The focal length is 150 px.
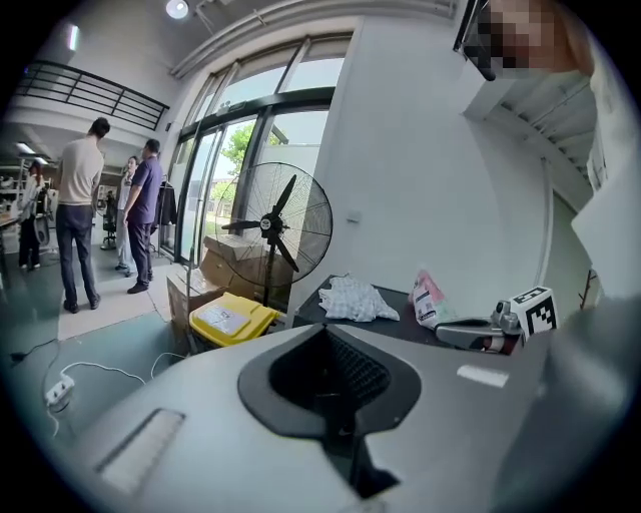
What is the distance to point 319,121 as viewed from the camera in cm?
132.7

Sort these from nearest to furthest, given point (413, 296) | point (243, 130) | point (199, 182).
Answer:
point (413, 296) < point (243, 130) < point (199, 182)

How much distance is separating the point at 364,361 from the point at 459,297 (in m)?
1.325

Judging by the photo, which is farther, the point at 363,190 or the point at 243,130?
the point at 243,130

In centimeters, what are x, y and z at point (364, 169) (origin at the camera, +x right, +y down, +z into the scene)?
(30.0, -60.3, 99.7)

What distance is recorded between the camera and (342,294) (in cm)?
50.8

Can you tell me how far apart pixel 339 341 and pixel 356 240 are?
101.5 cm

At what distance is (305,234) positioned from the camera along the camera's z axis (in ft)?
3.054

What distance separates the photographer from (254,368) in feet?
0.168

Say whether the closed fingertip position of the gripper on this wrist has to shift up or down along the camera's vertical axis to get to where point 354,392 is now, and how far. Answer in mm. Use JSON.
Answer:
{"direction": "down", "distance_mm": 23}

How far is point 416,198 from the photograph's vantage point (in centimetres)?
92.1

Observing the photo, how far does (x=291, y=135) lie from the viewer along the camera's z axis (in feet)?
4.722

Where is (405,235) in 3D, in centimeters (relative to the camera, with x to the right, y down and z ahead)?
(56.9, -11.6, 96.6)

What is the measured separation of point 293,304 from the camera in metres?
1.235

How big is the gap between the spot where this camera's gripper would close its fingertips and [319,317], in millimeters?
327

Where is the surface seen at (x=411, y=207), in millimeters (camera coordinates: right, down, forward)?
(612, -311, 937)

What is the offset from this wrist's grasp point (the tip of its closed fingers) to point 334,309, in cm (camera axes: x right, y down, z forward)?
(2.4, 10.5, 29.7)

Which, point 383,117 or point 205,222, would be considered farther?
point 205,222

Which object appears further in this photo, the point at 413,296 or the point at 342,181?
the point at 342,181

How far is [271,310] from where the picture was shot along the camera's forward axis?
0.873 metres

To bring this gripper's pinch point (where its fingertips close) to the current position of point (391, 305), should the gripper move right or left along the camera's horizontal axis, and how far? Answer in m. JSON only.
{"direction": "right", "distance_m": 0.273}

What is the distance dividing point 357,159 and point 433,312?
1068 mm

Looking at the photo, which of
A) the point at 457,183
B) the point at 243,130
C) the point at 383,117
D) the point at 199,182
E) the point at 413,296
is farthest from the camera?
the point at 199,182

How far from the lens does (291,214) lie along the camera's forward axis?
0.937 meters

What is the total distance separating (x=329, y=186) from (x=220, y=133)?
2.161 meters

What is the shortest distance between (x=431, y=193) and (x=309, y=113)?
1546 mm

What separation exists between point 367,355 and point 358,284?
60.0 centimetres
